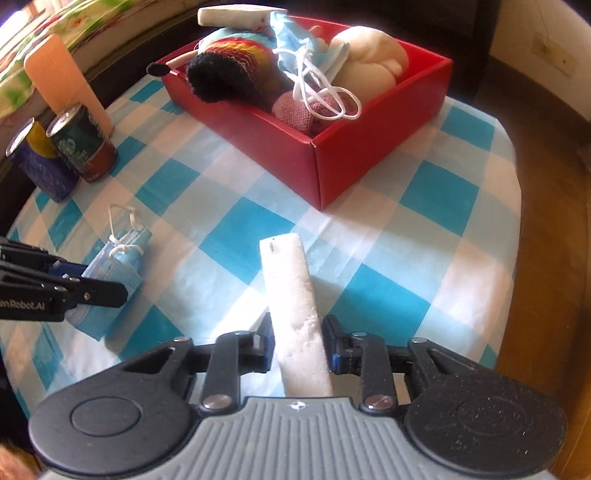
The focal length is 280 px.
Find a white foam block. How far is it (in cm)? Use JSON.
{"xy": [291, 302], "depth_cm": 10.6}
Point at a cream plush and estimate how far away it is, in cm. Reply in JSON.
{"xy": [368, 58], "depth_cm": 16.4}
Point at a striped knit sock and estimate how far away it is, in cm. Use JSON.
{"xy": [235, 74], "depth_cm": 14.2}
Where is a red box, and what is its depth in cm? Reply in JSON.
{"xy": [332, 162], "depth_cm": 16.1}
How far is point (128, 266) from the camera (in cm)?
17.2
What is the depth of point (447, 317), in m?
0.15
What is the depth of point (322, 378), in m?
0.09
